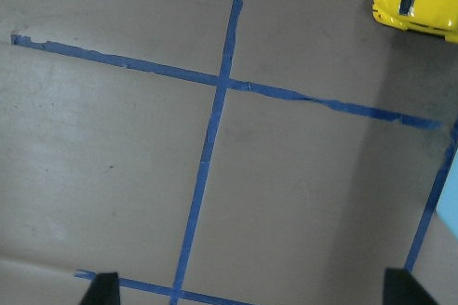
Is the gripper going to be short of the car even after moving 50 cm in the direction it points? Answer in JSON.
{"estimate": false}
